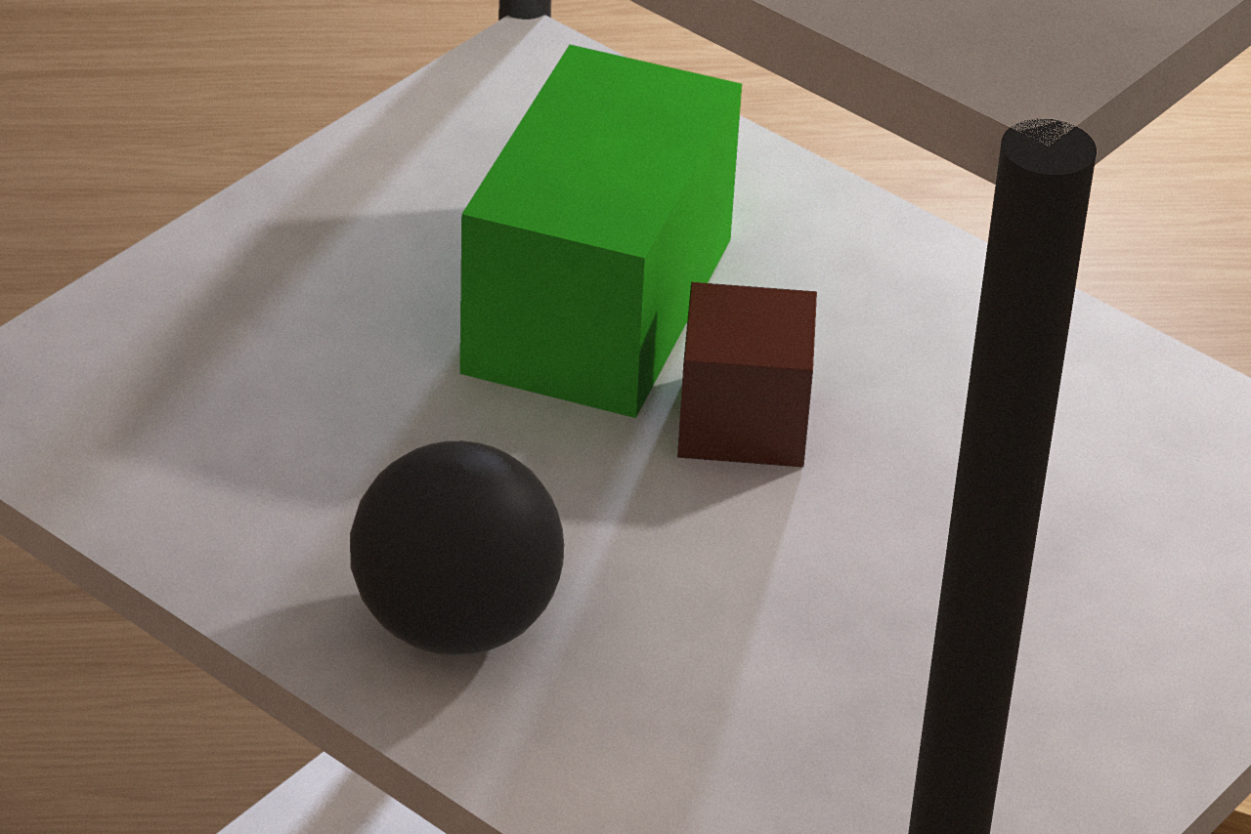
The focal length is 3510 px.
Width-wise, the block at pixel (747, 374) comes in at 3.6 centimetres.
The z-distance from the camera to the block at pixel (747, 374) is 98.0 centimetres.
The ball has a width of 5.6 centimetres.
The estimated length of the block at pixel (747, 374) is 5.1 centimetres.
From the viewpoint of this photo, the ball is 89.9 centimetres away.
